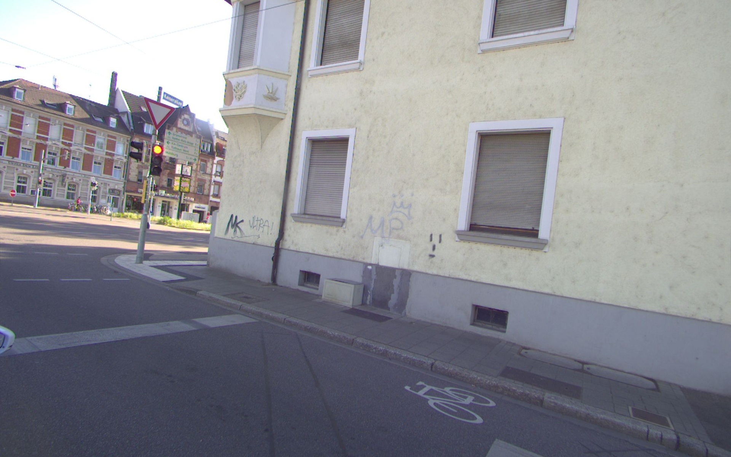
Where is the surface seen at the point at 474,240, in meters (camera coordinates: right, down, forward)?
(1.88, 0.03, 6.59)

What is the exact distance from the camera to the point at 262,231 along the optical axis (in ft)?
31.0

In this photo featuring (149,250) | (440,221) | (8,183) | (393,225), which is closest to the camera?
(440,221)

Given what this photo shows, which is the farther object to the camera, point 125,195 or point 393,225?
point 125,195

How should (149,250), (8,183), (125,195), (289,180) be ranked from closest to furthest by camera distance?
1. (289,180)
2. (149,250)
3. (8,183)
4. (125,195)

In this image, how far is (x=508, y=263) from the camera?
6361mm

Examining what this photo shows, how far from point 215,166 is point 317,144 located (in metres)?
64.1

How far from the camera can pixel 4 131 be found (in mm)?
42895

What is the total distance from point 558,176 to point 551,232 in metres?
0.87

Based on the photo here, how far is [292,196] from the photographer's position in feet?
29.5

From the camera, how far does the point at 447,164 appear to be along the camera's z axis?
7.00m

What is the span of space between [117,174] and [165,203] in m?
7.94

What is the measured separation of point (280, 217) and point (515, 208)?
5401mm

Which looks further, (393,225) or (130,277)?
(130,277)

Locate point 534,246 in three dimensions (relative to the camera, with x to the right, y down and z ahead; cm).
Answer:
(272, 12, 609)

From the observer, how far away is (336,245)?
8.23 metres

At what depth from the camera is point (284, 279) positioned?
8.86m

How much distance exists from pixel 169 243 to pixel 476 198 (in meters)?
15.7

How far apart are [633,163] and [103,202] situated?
62.1 metres

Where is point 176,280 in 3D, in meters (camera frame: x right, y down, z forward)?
(-4.30, 0.91, 8.47)

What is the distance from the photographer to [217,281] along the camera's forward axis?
28.7 ft

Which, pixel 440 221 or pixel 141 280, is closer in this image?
pixel 440 221

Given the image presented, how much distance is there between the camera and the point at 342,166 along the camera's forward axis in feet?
27.8
